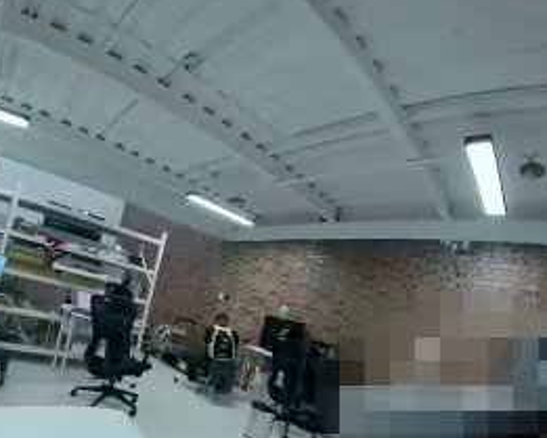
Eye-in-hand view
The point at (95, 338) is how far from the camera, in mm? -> 2197
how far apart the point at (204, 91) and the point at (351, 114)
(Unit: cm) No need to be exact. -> 121
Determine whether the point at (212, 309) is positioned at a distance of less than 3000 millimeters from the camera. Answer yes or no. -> no
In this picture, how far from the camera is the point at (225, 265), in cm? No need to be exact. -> 552
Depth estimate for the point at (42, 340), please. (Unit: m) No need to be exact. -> 2.67
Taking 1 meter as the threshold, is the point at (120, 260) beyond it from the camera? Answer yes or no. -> yes
